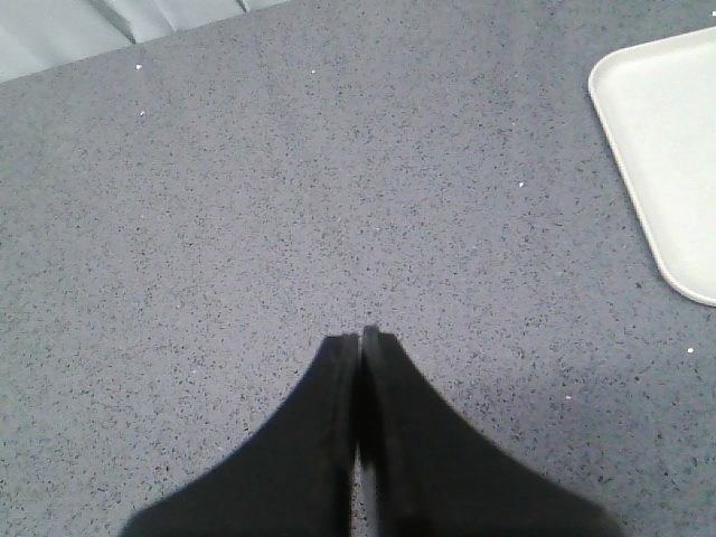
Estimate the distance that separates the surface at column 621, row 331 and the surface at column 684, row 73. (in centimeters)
22cm

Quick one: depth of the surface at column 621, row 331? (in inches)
13in

